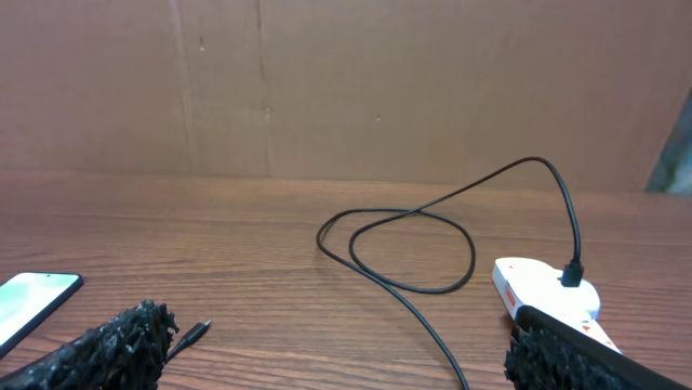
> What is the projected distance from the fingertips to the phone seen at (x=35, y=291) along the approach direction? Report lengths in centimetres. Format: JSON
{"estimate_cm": 20.8}
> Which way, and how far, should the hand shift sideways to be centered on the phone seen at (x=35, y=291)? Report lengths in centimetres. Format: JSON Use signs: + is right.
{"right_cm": -31.6}
